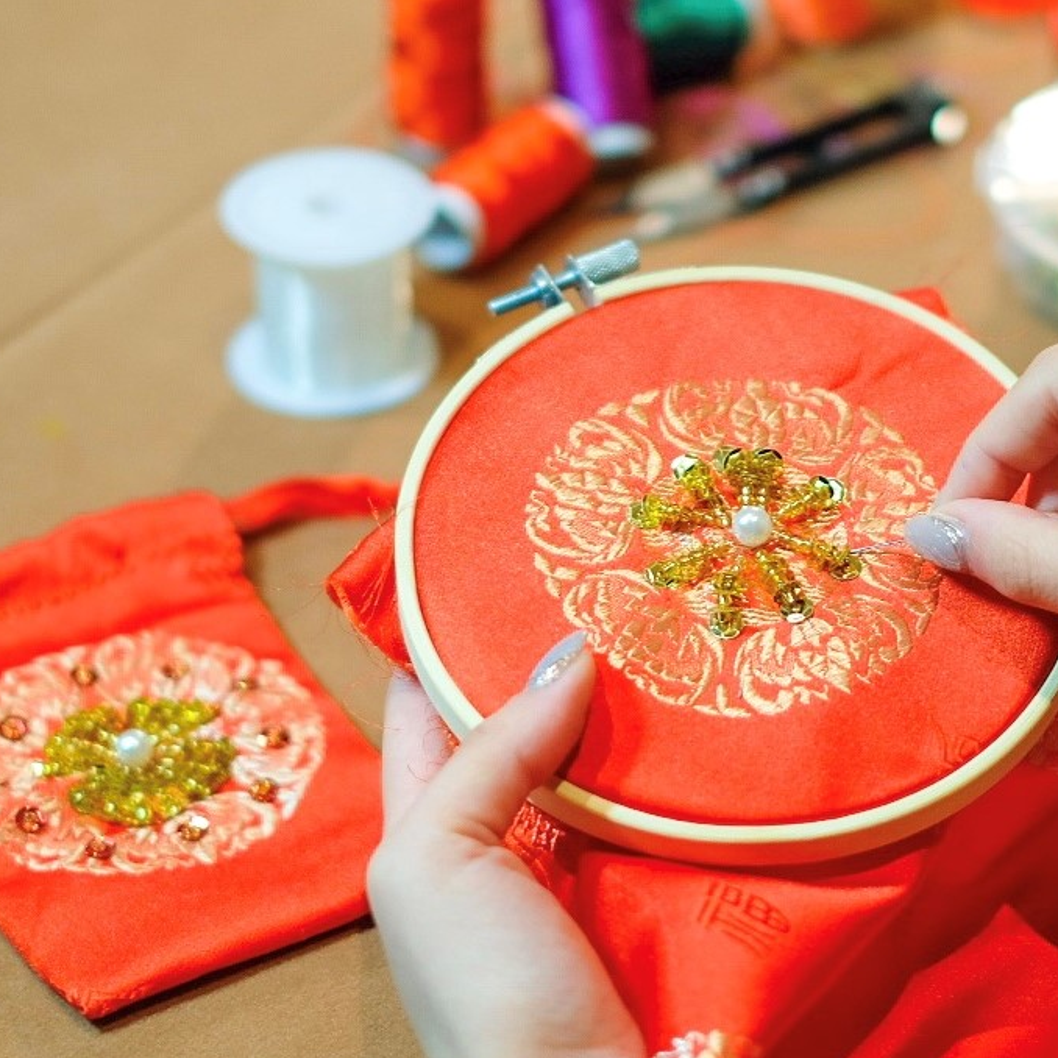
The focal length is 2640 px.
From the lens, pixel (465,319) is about 65.1 cm away.
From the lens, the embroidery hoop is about 45.9 cm away.
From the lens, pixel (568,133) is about 67.1 cm away.
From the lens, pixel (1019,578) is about 47.9 cm away.
